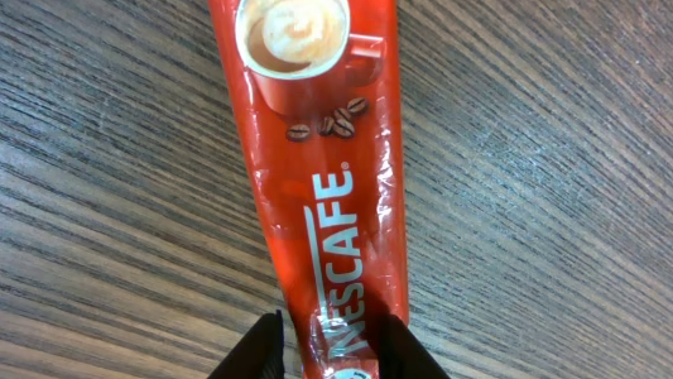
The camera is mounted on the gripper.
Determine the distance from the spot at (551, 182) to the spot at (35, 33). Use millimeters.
111
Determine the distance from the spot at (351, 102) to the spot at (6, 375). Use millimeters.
112
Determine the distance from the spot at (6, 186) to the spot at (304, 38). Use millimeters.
68
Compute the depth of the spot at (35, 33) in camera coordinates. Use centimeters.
6.9
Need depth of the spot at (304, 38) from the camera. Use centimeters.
6.3
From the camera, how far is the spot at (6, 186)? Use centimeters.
8.1
